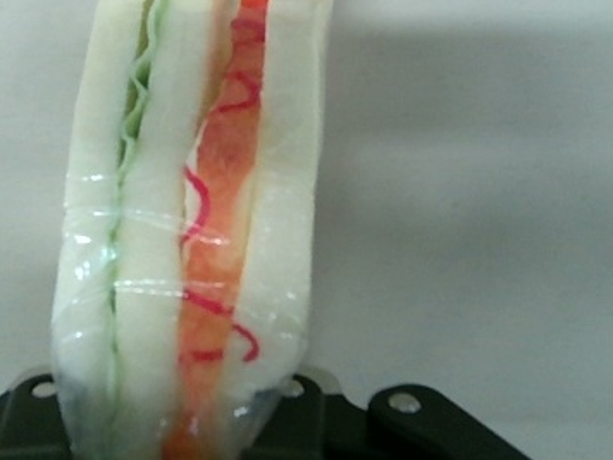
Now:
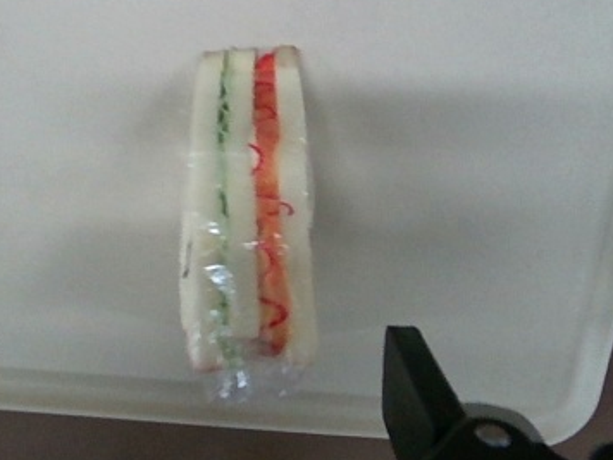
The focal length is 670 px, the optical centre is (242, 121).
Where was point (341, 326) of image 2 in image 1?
hidden
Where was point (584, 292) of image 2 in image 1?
out of view
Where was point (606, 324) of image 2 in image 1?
out of view
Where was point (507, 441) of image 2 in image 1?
on the gripper
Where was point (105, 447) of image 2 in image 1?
out of view
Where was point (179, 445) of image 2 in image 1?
out of view
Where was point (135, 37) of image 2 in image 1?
out of view
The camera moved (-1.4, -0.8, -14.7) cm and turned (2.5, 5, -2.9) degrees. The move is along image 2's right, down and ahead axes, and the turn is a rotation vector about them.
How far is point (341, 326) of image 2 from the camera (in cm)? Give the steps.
In image 1: hidden, so can't triangulate
Estimated depth ≈ 36.2 cm
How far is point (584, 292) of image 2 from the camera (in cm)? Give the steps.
In image 1: out of view, so can't triangulate
Estimated depth ≈ 36.1 cm
